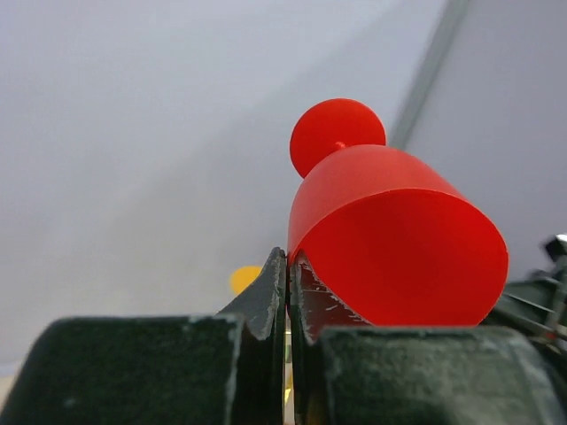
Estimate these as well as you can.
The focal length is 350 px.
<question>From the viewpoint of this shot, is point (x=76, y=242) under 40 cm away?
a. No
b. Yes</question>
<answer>a</answer>
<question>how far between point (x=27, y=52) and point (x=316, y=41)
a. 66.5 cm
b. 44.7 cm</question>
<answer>b</answer>
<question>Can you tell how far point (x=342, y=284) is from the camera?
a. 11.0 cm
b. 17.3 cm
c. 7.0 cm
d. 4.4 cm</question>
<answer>b</answer>
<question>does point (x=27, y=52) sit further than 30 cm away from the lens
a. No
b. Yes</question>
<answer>b</answer>
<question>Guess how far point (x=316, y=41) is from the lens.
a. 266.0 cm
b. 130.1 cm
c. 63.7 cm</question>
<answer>c</answer>
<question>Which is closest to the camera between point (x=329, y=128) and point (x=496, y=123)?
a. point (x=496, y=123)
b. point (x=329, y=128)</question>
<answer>b</answer>
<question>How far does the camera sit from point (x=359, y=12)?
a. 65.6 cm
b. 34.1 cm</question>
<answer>a</answer>
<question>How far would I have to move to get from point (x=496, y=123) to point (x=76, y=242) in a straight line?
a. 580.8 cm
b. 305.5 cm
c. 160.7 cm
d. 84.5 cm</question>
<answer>d</answer>
